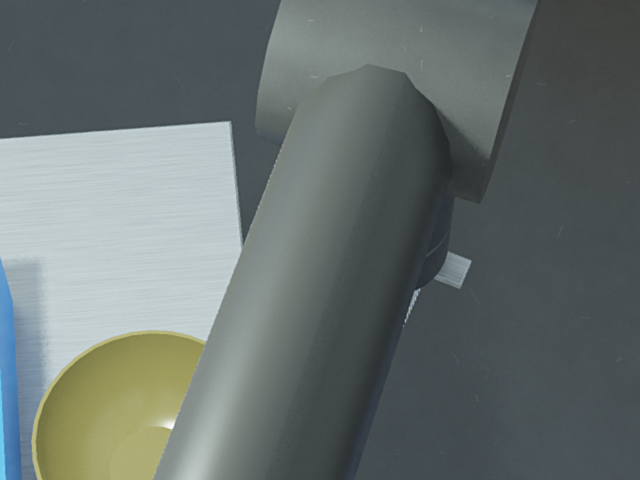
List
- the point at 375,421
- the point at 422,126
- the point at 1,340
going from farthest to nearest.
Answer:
the point at 375,421 > the point at 1,340 > the point at 422,126

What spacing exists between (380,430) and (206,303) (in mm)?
929

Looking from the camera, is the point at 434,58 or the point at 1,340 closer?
the point at 434,58

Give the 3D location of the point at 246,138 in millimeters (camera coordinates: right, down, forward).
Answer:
(-104, -144, 2618)

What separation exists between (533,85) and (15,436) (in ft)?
4.61

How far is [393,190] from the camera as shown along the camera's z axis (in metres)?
0.77

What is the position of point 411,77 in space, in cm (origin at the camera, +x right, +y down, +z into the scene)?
(4.0, -7.0, 79.9)

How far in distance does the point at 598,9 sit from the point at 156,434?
1462mm

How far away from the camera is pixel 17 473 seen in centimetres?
142.1

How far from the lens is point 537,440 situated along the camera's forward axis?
2.42 m

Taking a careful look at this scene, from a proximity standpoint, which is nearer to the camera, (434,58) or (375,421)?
(434,58)

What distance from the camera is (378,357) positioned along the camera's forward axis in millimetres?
743

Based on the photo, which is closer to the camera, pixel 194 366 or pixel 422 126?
pixel 422 126

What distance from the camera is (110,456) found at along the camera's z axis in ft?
4.79

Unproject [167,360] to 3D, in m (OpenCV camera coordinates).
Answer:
(-0.121, 0.095, 1.460)

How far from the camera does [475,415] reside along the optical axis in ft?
7.99

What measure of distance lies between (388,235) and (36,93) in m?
1.94

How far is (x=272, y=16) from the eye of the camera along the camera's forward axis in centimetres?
271.4

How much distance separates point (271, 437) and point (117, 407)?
0.79 m

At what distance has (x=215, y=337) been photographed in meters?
0.74

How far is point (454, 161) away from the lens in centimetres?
81.2

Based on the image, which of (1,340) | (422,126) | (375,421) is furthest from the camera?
(375,421)

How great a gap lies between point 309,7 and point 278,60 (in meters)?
0.03
